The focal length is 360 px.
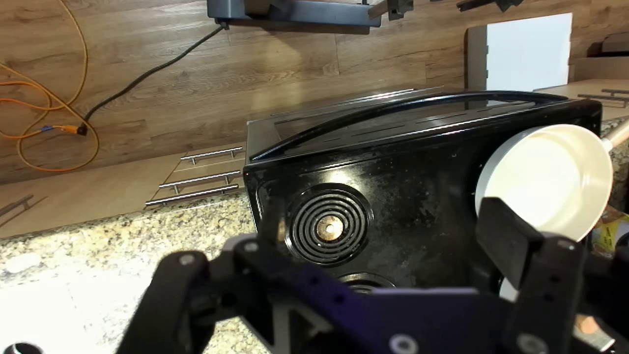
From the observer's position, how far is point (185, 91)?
142.0cm

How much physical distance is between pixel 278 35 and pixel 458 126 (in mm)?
935

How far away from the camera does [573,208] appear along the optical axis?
799 millimetres

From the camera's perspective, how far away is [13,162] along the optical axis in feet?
4.527

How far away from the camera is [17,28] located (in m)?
1.261

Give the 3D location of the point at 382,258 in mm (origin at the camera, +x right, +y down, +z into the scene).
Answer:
(143, 175, 780)

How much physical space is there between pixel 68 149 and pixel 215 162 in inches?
27.54

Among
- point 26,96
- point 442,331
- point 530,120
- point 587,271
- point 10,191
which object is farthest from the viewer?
point 26,96

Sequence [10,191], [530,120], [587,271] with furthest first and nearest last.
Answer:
[10,191] > [530,120] > [587,271]

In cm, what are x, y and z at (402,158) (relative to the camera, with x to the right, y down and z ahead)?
(17.2, -3.8, 72.3)

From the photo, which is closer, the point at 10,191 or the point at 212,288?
the point at 212,288

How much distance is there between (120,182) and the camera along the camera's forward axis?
1.077 metres

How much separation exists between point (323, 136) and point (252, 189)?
19.7cm

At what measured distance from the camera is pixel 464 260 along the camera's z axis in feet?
2.694

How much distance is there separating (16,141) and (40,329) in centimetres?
94.3

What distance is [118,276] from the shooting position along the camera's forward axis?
2.419 ft

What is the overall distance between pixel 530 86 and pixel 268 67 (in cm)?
112.9

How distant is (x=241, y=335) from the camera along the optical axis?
0.828 meters

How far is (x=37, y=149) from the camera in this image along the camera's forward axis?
1.382 m

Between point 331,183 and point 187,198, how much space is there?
0.302m

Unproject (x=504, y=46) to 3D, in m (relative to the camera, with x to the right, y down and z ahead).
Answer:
(0.773, -0.538, 1.484)

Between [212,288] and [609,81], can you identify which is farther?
[609,81]

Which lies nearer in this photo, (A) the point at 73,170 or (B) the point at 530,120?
(B) the point at 530,120
